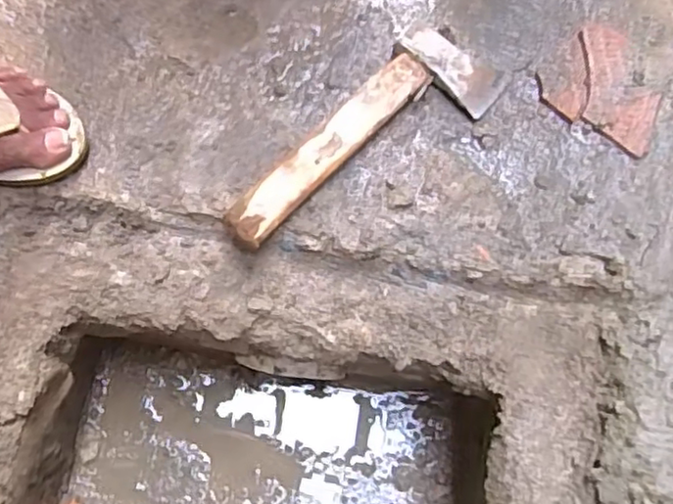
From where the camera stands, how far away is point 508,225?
56.6cm

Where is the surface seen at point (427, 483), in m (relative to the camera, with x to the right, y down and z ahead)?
(0.095, 0.247, 0.721)

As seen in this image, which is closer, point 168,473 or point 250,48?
point 250,48

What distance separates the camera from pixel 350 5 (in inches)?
24.77

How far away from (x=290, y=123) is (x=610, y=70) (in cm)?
28.8

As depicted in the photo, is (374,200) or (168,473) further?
(168,473)

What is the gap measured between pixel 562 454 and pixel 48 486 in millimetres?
477

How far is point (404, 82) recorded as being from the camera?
1.907 feet

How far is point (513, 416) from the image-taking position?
0.553 meters

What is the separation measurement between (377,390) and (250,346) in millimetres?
210

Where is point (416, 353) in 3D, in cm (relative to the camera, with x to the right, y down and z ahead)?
(6.6, 8.5, 56.6)

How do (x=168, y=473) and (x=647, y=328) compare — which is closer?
(x=647, y=328)

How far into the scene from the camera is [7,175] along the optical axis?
21.23 inches

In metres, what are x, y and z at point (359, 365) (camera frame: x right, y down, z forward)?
(0.020, 0.108, 0.639)

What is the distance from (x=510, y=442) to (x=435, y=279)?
14.3 centimetres

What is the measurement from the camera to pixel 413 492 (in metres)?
0.718

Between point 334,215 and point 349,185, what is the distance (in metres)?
0.032

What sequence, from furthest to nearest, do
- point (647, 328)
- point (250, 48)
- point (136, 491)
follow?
point (136, 491) → point (250, 48) → point (647, 328)

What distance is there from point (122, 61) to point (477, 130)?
32.6cm

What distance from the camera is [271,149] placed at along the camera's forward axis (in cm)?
57.1

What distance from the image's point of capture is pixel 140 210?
562 millimetres

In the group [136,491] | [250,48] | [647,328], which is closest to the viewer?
[647,328]

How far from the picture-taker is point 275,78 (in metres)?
0.597
